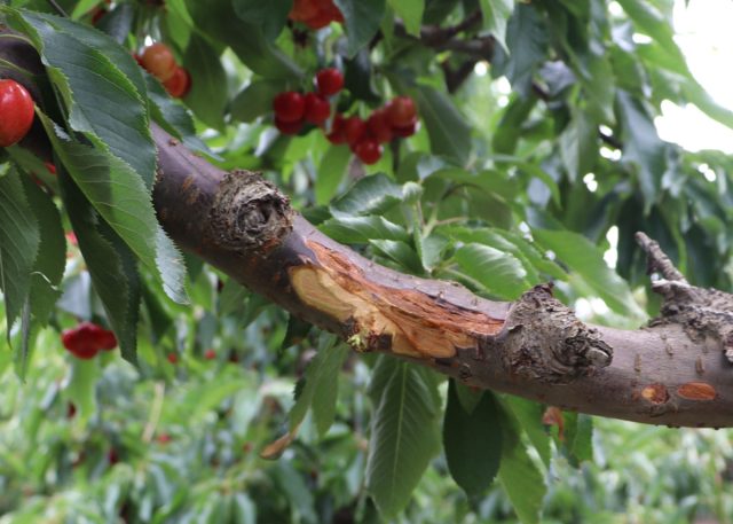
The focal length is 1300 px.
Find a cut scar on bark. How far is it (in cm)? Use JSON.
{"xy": [551, 339], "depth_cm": 54.1}
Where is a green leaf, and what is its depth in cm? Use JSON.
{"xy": [107, 266], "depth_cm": 55.4}
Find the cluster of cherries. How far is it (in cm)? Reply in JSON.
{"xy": [344, 125], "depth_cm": 92.4}
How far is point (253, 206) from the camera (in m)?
0.570
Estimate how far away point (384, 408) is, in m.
0.715
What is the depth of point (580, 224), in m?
1.028
